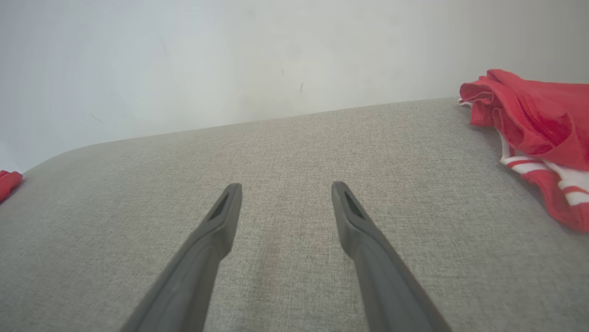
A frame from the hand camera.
| camera depth of the point at (260, 42) | 42.8 centimetres. |
| distance camera to the point at (514, 172) | 15.1 centimetres. |
| the point at (452, 155)-the point at (281, 153) closer to camera | The point at (452, 155). |
| the point at (372, 59) vs the point at (44, 266) farther | The point at (372, 59). |
| camera range to the point at (204, 269) | 7.1 centimetres. |
